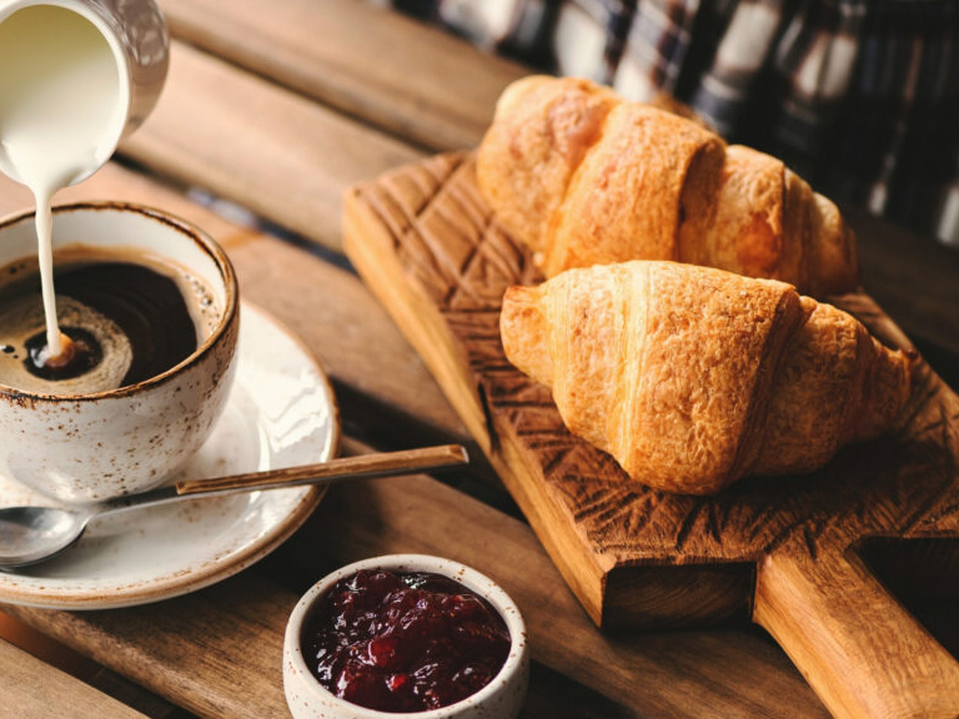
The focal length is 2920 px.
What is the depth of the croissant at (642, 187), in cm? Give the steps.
Edges: (476, 182), (839, 211)
Actual span ≈ 11.8 cm
Apparent span = √((839 - 476)² + (211 - 182)²) = 364 px
Depth = focal length · actual span / apparent span = 2920 · 11.8 / 364 = 94.7 cm
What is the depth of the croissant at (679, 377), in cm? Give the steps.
Edges: (507, 359), (910, 359)
Actual span ≈ 12.2 cm
Apparent span = 910 - 507 = 403 px
Depth = focal length · actual span / apparent span = 2920 · 12.2 / 403 = 88.4 cm
